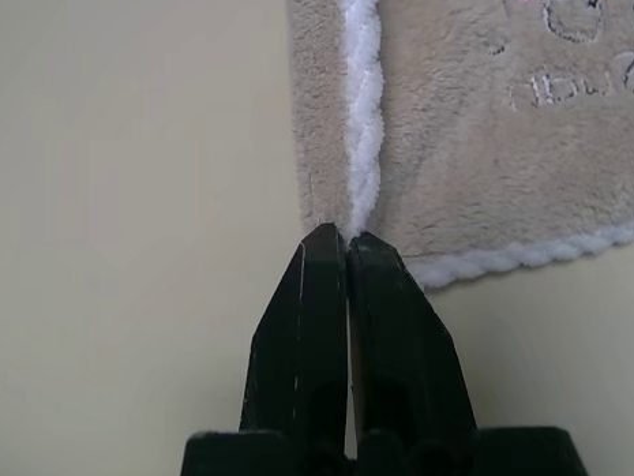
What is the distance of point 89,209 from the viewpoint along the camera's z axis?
14.8 cm

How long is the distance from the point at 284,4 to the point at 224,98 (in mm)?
32

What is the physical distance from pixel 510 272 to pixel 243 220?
0.076m

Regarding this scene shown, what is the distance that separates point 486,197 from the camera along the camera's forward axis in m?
0.146

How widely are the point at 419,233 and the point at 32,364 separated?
114 millimetres

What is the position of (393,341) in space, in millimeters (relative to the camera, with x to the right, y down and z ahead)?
(12, 16, 86)

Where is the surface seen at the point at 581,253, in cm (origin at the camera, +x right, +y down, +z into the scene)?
(7.4, 0.4, 15.3)

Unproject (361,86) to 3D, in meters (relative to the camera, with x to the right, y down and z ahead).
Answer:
(0.012, -0.040, 0.140)

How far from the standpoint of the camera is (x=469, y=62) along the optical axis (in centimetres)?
14.4

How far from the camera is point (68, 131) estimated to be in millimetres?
146

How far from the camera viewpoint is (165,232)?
15.0 centimetres

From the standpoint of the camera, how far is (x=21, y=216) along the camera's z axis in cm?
14.7

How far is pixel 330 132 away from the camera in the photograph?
0.472ft

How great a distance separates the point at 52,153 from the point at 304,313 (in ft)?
0.319

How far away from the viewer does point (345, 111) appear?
142 millimetres

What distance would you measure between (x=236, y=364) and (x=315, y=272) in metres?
0.062

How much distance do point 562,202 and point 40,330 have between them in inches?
5.88

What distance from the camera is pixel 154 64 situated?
147 millimetres
